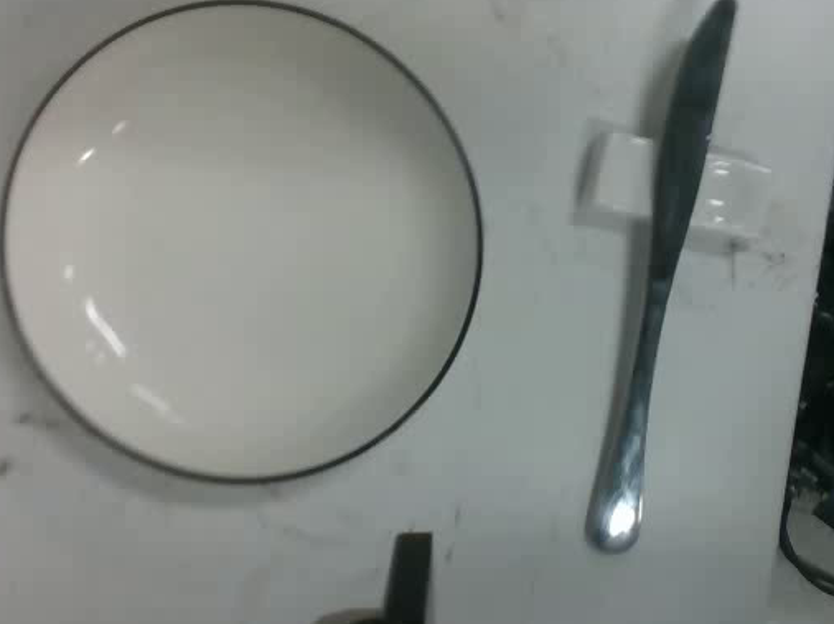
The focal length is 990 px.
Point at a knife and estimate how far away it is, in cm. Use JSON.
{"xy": [661, 269], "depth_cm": 41.2}
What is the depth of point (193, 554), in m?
0.409
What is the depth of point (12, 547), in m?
0.401
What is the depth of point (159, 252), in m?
0.395
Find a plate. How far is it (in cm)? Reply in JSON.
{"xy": [243, 236], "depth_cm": 39.9}
